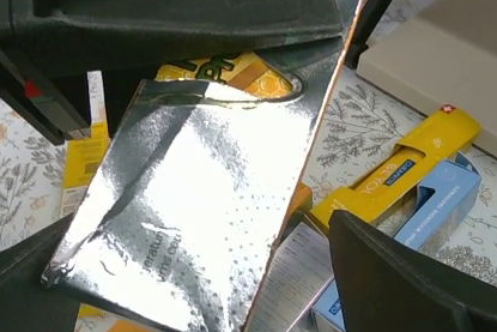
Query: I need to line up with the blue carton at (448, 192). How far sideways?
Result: right 17 centimetres
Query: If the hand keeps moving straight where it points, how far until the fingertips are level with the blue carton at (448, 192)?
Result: 12 centimetres
